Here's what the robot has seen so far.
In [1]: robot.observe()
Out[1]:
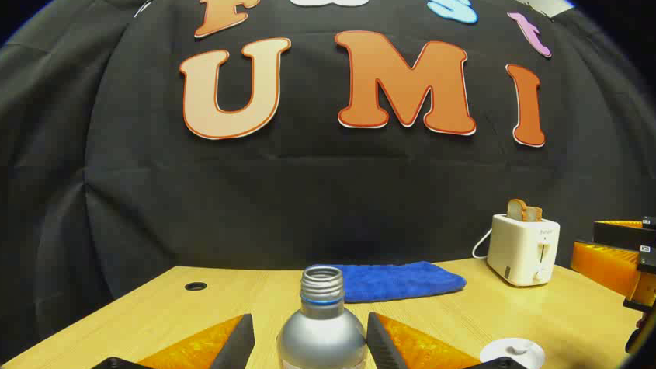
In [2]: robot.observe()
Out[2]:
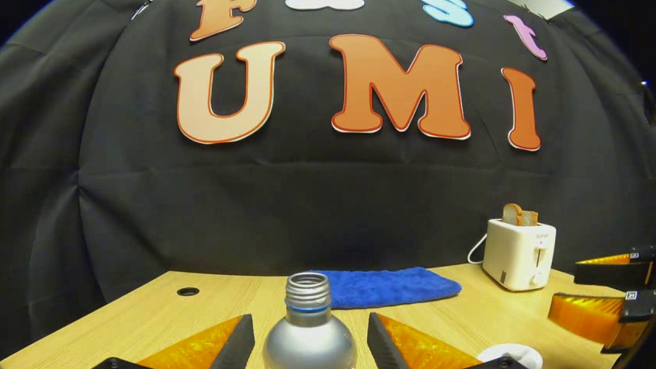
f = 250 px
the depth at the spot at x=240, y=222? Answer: 56.5 cm
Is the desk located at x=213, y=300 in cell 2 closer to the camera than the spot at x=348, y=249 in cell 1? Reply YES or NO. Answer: YES
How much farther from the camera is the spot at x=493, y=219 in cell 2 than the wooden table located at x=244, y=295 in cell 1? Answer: 12.1 cm
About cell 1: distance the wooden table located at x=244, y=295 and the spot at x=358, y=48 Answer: 71.2 cm
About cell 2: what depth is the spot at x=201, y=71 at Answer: 55.2 cm
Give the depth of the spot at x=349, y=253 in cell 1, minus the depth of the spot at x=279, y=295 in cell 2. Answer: 10.8 cm
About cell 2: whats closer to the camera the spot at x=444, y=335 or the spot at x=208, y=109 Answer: The spot at x=444, y=335
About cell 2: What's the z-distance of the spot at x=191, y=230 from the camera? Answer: 55.7 cm
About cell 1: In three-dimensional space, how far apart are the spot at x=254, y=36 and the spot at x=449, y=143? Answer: 59.6 cm
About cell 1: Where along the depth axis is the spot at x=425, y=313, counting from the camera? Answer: 37.1 cm
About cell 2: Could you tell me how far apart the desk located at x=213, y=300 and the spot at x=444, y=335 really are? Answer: 47.0 cm
